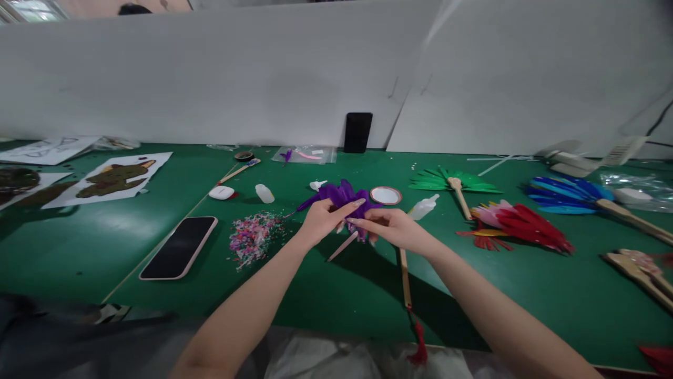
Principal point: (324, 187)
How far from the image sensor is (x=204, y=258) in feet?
1.02

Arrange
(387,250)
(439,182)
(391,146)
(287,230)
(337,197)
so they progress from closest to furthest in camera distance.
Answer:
(337,197), (387,250), (287,230), (439,182), (391,146)

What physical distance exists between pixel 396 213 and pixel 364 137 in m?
0.41

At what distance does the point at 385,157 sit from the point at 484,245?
1.273ft

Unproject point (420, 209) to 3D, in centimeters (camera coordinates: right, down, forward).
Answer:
(18.4, 5.6, 32.0)

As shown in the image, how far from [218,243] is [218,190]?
0.17 m

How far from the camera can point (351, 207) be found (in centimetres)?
25.1

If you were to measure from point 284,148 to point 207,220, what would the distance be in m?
0.39

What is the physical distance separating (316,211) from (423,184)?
0.34 m

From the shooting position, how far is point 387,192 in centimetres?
41.6

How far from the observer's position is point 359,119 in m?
0.50

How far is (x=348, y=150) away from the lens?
580mm

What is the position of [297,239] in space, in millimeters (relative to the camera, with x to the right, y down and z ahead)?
(-40, 99, 243)

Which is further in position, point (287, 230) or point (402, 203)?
point (402, 203)

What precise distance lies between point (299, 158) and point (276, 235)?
1.118 ft

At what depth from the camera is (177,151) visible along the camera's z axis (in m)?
0.63

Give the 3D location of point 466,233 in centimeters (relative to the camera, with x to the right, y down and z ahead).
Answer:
(28.3, 12.1, 33.2)

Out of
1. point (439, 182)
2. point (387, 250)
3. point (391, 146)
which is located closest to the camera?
point (387, 250)

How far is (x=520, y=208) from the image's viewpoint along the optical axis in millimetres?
324

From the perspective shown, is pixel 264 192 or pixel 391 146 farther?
pixel 391 146

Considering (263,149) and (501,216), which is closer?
(501,216)

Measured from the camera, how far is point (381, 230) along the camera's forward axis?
9.07 inches

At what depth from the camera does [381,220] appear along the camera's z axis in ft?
0.84
